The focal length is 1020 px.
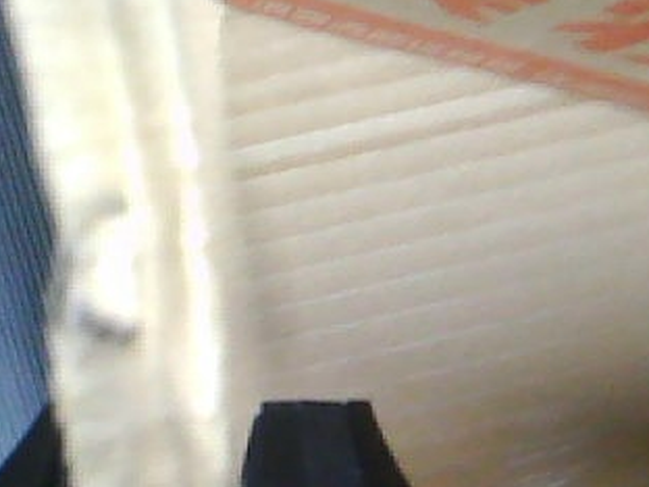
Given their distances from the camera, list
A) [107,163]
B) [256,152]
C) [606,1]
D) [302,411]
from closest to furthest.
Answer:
1. [107,163]
2. [302,411]
3. [606,1]
4. [256,152]

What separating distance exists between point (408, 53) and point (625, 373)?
0.102 metres

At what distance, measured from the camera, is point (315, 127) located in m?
0.268

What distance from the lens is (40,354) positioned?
26.2cm

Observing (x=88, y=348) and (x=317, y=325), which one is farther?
(x=317, y=325)

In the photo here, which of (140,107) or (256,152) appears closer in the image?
(140,107)

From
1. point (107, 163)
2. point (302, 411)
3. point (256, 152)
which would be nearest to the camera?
point (107, 163)

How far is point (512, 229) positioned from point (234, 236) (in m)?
0.074

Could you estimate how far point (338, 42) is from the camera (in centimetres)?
26.6

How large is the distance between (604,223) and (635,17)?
106 millimetres

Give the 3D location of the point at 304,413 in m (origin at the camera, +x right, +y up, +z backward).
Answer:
(-0.002, -0.016, -0.100)

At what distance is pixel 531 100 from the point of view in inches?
10.88

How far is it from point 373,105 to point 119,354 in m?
0.205

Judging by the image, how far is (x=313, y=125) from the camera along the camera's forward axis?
267 mm

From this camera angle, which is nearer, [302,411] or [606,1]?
[302,411]

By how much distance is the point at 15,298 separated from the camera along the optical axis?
0.261 m

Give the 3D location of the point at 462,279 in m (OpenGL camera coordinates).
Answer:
(0.036, -0.009, -0.278)

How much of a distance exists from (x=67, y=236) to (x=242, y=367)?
0.192 meters

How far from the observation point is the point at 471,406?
278mm

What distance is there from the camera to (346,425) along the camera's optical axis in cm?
9.8

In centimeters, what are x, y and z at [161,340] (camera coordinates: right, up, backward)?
(-1.1, -0.7, -7.2)

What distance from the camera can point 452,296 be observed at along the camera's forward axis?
277 mm

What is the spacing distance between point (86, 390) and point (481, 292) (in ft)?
0.705
